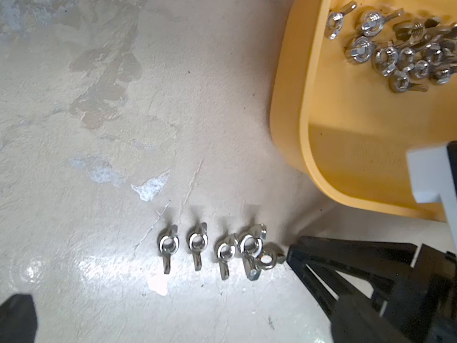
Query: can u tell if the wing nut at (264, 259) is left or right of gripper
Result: Right
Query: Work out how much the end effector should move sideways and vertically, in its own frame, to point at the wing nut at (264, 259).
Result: Right: 6.2 cm; down: 11.4 cm
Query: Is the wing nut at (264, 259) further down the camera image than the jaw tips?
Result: No
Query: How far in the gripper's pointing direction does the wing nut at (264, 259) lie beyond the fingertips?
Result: ~12.4 cm
